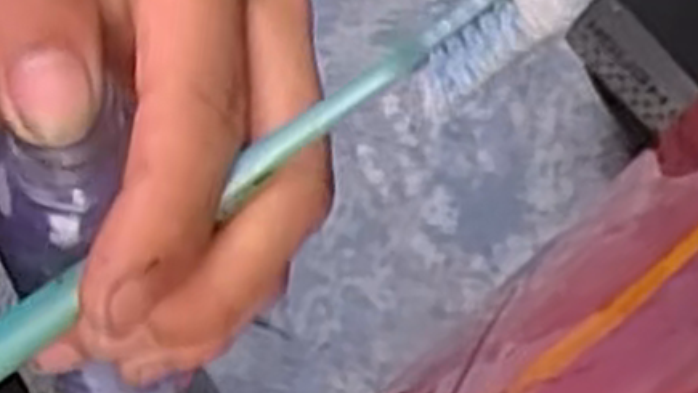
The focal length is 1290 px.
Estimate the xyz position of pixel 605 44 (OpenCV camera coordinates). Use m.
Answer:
(0.275, -0.164, 1.412)

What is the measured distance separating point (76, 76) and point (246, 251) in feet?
0.152

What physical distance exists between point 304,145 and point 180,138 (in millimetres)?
24

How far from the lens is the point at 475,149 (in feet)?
5.938

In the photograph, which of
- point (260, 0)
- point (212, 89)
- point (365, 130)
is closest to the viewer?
point (212, 89)

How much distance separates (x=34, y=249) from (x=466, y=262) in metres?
1.564

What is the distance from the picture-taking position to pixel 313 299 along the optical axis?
1.770 metres

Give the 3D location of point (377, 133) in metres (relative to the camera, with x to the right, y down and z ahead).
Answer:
(0.039, -0.085, 1.760)

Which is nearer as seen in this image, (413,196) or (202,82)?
(202,82)

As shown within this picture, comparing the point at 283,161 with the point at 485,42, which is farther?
the point at 283,161

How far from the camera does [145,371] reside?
28.6cm

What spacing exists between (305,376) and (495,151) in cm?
42.7

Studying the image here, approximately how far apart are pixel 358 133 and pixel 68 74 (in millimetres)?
1522

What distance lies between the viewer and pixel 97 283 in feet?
0.735

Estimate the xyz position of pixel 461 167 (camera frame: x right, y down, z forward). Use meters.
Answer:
(0.156, -0.040, 1.820)

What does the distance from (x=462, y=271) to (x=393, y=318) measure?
11.5 cm

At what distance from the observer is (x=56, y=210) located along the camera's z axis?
267 millimetres

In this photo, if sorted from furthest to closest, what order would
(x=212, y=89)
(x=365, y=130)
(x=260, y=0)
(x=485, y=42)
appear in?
(x=365, y=130)
(x=260, y=0)
(x=212, y=89)
(x=485, y=42)

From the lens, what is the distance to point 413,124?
5.812 feet

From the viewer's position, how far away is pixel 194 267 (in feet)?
0.800

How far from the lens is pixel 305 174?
247 millimetres

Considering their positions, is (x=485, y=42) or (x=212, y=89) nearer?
(x=485, y=42)

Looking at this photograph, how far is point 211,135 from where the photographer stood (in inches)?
9.23
